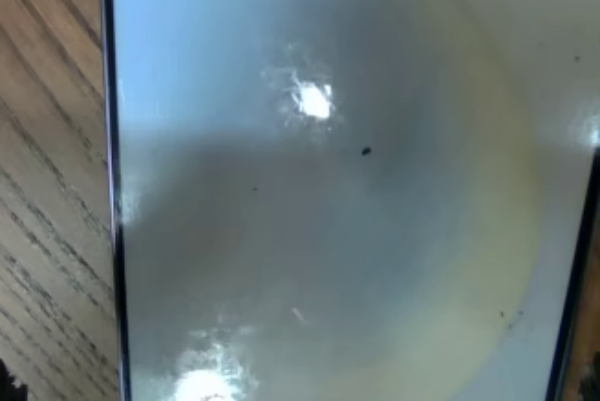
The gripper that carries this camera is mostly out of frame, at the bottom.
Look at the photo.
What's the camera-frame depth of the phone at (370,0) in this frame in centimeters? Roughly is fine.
The camera is 8 centimeters from the phone at (370,0).
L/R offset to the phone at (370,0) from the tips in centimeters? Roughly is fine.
Just about 1 centimeter to the right.
